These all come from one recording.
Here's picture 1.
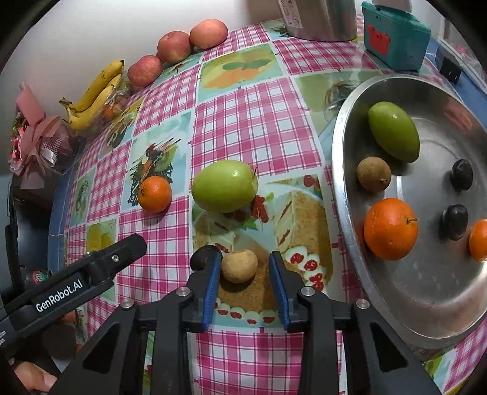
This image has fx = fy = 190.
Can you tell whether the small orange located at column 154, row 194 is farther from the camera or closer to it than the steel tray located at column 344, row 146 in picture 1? farther
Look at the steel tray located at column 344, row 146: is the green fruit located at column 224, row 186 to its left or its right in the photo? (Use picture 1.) left
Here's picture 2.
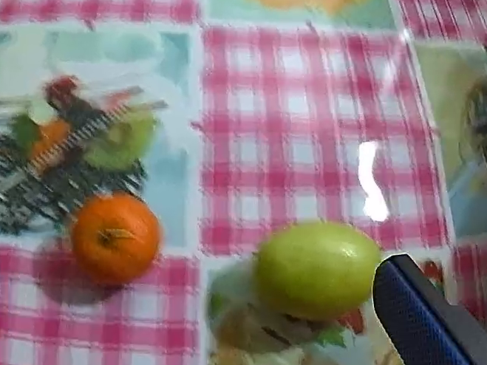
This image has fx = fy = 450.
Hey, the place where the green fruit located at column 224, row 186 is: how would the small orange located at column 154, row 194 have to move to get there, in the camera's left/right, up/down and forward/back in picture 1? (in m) right by 0.070 / up by 0.002 / back by 0.037
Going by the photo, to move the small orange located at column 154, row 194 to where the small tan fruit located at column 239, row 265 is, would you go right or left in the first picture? right
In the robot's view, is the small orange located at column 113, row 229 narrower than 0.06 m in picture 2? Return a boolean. True
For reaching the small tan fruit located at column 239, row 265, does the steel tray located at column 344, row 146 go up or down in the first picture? down
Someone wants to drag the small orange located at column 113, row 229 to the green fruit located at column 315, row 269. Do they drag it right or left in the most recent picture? right
